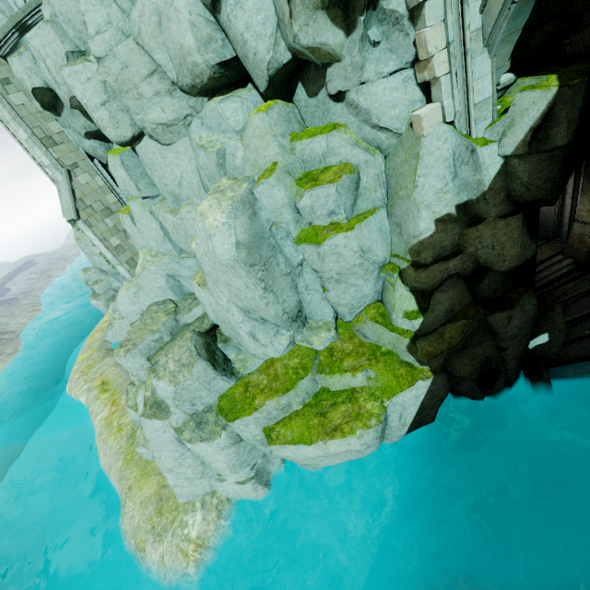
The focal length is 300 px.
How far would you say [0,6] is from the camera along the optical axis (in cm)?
1780

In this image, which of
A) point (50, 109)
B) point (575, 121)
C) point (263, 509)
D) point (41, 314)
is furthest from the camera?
point (41, 314)

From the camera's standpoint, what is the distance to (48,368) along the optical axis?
98.9 ft

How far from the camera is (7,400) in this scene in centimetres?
2622

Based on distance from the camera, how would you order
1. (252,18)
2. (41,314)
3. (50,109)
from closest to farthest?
1. (252,18)
2. (50,109)
3. (41,314)

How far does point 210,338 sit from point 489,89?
385 inches

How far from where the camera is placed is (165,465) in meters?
9.62

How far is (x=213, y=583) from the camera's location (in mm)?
8820

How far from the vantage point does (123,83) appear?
8680 mm

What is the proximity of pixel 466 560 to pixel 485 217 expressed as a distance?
829 centimetres

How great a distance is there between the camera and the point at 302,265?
9.34 meters

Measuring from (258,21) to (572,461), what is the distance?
13.5m

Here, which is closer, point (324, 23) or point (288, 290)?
point (324, 23)

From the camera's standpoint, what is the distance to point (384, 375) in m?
8.29

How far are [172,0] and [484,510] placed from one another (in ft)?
48.7

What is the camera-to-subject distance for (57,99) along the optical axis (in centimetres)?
1135

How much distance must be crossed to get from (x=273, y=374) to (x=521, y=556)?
7.29 metres

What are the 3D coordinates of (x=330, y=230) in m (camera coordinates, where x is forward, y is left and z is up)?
(8.04, -0.97, 1.77)

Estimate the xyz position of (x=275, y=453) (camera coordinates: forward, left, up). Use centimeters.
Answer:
(865, 58, -464)

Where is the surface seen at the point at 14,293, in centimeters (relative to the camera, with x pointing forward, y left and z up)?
(4788, 4556, 22)

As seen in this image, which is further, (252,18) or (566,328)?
(566,328)

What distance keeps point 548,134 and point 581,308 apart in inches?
261

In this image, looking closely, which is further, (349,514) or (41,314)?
(41,314)
